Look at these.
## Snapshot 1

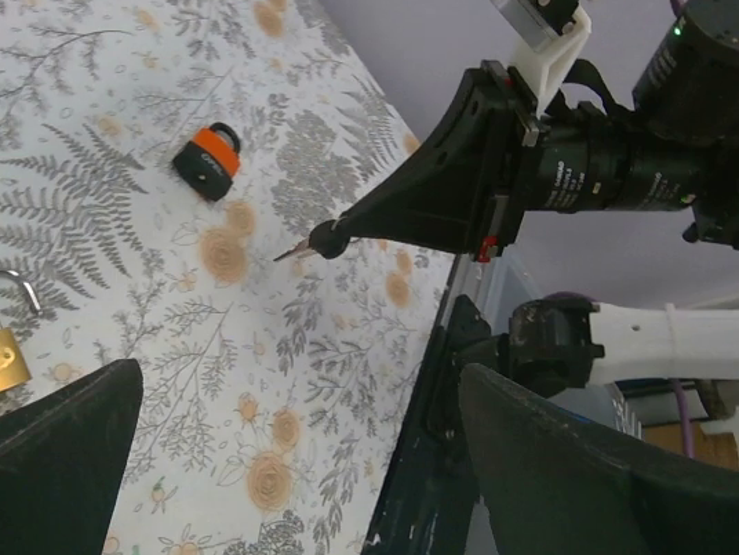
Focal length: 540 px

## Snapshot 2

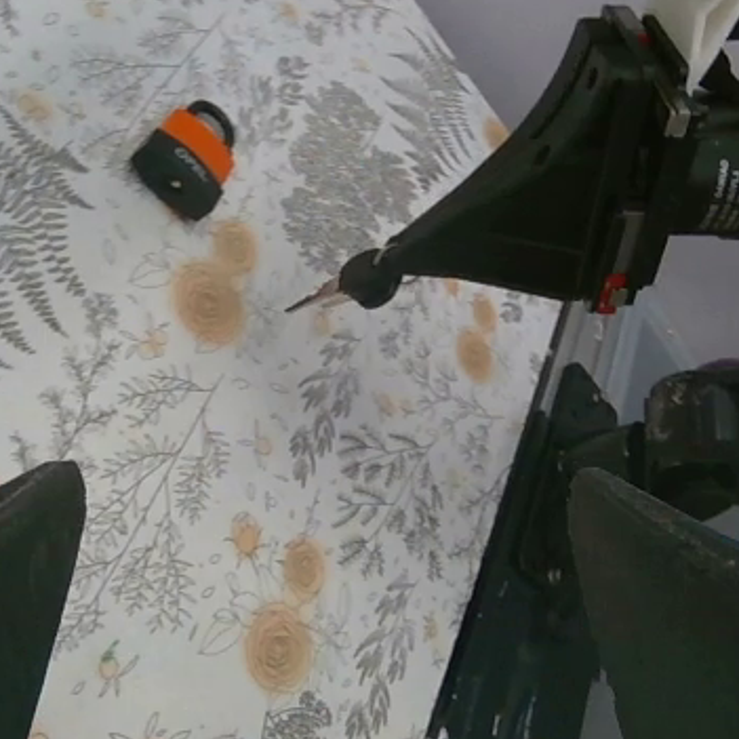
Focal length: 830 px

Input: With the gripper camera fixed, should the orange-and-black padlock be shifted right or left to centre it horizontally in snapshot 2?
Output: right
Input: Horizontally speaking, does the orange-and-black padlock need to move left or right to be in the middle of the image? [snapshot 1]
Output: right
